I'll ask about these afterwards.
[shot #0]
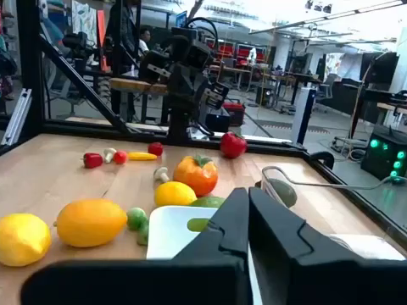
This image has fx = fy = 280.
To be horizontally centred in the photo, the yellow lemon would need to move right.
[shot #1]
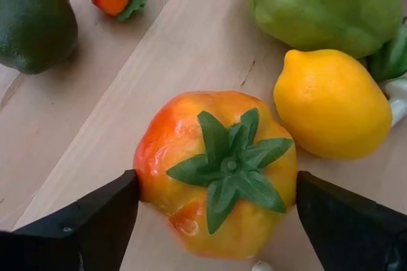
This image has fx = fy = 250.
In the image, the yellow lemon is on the right.
